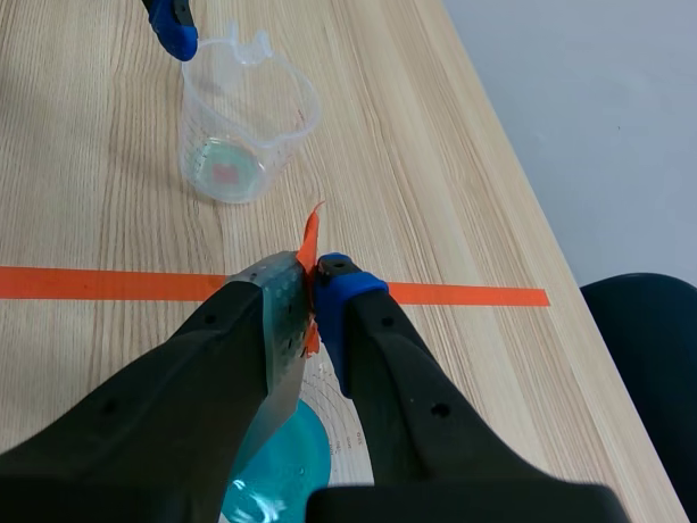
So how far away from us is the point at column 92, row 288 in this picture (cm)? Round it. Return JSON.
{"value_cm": 27}
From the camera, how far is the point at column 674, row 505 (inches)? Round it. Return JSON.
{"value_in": 16}
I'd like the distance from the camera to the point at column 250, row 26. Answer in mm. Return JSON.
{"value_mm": 470}
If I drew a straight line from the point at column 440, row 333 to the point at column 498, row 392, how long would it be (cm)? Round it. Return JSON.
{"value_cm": 7}
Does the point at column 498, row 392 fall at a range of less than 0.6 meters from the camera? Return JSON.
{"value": true}
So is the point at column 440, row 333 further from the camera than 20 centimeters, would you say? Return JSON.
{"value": true}
